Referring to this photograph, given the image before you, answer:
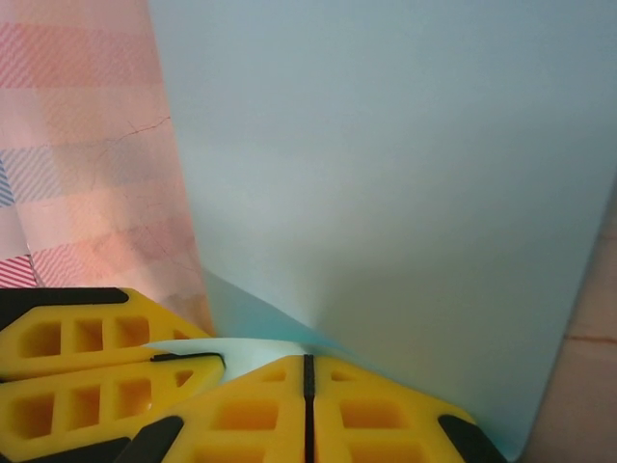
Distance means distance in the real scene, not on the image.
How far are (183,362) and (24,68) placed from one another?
0.849 ft

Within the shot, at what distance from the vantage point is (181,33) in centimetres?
9.8

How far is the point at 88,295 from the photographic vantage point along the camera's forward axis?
0.12 m

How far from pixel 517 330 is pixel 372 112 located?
4.0 cm

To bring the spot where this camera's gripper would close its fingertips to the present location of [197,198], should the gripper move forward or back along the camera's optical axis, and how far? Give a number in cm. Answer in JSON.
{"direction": "forward", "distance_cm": 2.5}

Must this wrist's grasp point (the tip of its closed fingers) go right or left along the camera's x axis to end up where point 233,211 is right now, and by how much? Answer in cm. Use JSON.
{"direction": "left", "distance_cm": 2.1}

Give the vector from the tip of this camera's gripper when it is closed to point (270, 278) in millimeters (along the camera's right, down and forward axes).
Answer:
(-10, -23, 7)

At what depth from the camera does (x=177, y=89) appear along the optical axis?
0.11m

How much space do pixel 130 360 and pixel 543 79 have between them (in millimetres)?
119

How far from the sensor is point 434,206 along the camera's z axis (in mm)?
60

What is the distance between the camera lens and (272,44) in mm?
76

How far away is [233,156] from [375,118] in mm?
45

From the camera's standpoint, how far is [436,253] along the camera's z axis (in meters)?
0.06

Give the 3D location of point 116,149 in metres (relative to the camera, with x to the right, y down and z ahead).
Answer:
(-0.081, -0.036, 0.162)

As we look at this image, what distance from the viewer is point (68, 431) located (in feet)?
0.32

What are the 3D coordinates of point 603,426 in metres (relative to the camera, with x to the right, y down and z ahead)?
(0.040, 0.026, 0.050)

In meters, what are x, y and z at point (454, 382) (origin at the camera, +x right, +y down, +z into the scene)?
(0.026, 0.026, 0.066)

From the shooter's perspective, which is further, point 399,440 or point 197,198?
point 197,198

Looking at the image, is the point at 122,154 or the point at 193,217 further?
the point at 122,154

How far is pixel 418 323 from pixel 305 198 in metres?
0.03

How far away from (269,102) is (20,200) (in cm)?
55.0

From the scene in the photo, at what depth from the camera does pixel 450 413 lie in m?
0.06

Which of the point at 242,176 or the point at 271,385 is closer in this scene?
the point at 271,385

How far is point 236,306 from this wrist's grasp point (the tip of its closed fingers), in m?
0.04

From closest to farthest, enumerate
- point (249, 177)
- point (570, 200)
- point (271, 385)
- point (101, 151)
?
point (570, 200) < point (271, 385) < point (249, 177) < point (101, 151)

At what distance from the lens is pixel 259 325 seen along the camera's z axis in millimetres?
112

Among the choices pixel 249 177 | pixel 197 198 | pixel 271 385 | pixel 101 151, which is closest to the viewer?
pixel 271 385
